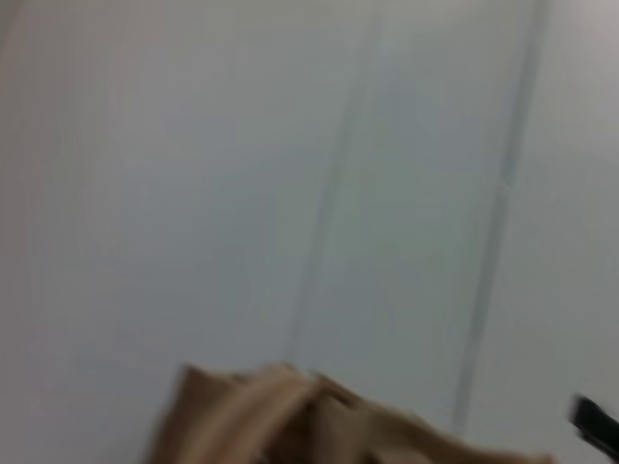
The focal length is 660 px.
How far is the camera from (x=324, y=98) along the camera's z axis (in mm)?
766

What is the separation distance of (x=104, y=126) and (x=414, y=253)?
0.42 metres

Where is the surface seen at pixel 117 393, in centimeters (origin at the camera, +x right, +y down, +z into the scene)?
(-16.6, 14.0, 57.4)

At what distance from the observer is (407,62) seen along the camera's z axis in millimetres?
851

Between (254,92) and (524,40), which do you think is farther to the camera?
(524,40)

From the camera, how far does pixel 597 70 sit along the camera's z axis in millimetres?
951

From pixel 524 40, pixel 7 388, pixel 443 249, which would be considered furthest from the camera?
pixel 524 40

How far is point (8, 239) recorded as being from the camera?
1.745ft

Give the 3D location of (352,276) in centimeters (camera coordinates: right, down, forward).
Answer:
(4.9, 5.2, 76.7)

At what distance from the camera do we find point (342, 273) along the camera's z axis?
757 millimetres

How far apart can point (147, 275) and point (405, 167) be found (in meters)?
0.37

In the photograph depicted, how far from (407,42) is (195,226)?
387 millimetres

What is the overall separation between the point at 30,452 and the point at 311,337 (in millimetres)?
304

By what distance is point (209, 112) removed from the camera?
25.58 inches

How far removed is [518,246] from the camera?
0.92m

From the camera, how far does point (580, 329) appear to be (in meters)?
0.85

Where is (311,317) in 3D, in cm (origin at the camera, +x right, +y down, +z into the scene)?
(0.2, 9.3, 72.3)

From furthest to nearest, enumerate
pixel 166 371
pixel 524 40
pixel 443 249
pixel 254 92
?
1. pixel 524 40
2. pixel 443 249
3. pixel 254 92
4. pixel 166 371

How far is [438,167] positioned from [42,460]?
579 mm

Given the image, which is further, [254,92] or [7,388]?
[254,92]

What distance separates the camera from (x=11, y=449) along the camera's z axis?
0.52 m

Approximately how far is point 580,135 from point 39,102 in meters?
0.71
